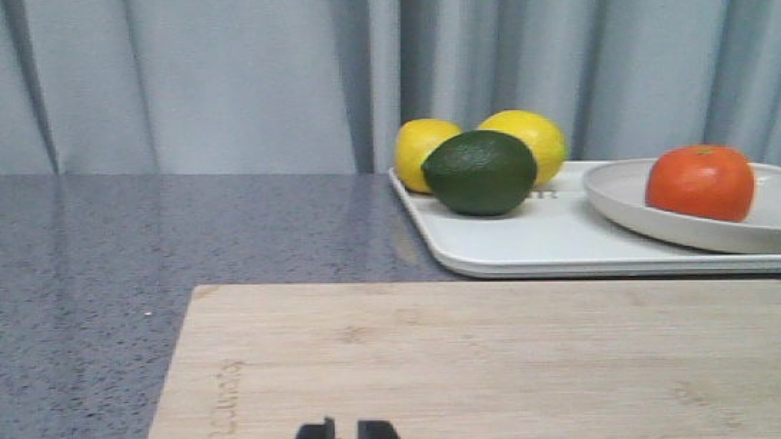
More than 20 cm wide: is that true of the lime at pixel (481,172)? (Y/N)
N

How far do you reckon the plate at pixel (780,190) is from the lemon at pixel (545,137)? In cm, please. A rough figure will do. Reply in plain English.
Taking depth into account, the plate at pixel (780,190) and the lemon at pixel (545,137) are 22 cm apart.

